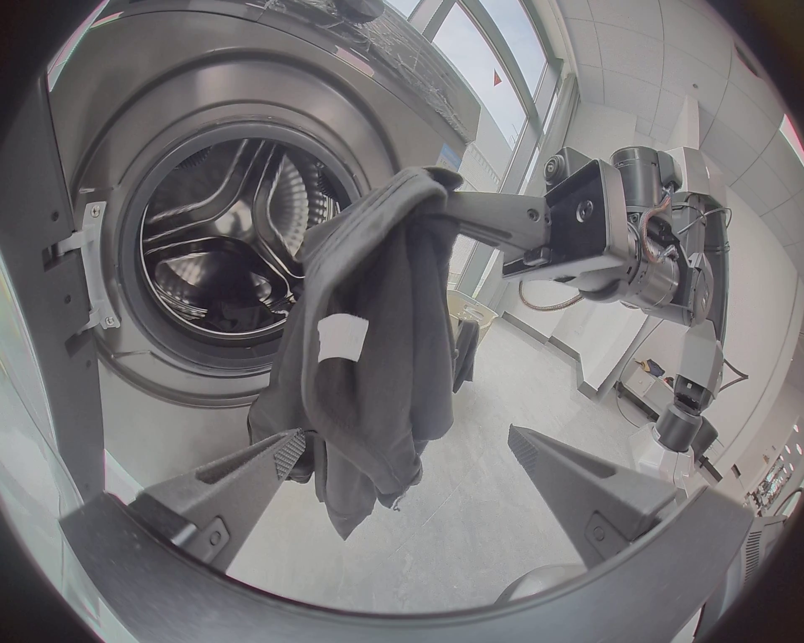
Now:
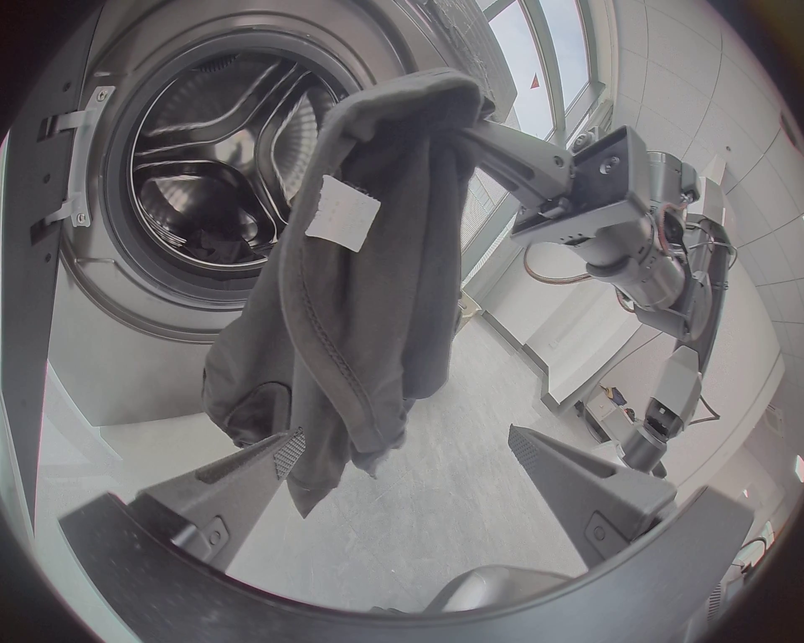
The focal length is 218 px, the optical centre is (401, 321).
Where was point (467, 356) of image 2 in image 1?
[494, 362]
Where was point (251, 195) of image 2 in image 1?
[258, 258]
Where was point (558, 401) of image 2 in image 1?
[595, 387]
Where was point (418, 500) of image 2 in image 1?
[469, 515]
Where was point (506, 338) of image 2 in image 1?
[531, 335]
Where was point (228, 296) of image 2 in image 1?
[258, 361]
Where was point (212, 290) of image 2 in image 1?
[243, 359]
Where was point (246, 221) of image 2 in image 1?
[259, 282]
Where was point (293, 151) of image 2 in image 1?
[287, 208]
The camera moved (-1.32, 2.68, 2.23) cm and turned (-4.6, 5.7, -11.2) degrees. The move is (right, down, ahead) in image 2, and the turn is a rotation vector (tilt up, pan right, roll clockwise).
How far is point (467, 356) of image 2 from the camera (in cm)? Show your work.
Match in image 1: (494, 362)
Lens distortion: small
Corrected for the turn = (494, 362) rotated by (4.6, -5.7, 11.2) degrees = (461, 357)
Shift in x = 461 - 467 = -6 px, too small to triangulate
Depth by eye ~ 136.7 cm
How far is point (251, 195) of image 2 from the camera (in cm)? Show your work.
Match in image 1: (258, 258)
Lens distortion: too large to triangulate
Depth by eye ~ 38.9 cm
